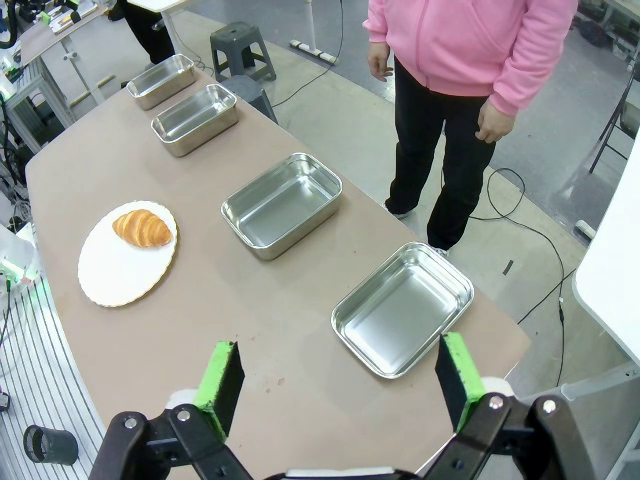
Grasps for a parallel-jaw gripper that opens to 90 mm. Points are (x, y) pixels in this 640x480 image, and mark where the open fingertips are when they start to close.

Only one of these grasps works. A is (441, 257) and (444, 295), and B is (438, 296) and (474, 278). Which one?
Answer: B

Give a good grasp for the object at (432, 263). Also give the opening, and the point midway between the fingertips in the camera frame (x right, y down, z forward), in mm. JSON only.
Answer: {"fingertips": [[420, 325], [446, 351]], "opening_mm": 53, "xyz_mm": [160, 129, 483]}

